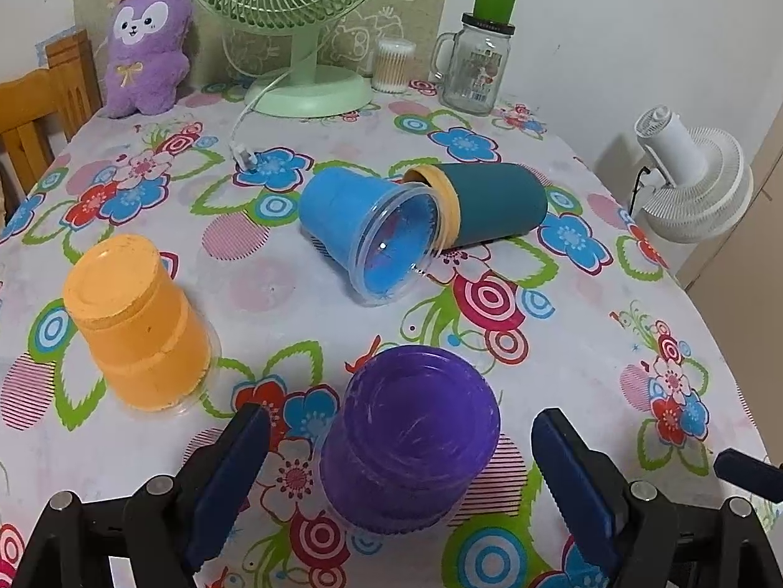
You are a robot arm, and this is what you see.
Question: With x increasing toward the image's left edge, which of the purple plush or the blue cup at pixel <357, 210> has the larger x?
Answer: the purple plush

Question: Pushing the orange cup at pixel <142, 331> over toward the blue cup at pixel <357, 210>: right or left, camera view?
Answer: right

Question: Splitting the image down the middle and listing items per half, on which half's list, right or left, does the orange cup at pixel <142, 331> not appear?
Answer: right

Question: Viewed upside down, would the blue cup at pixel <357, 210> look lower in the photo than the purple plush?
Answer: no

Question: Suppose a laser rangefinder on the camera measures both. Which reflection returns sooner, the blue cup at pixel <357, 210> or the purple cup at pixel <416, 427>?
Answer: the purple cup

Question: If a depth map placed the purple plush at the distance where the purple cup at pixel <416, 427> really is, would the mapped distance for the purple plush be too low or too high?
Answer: too low

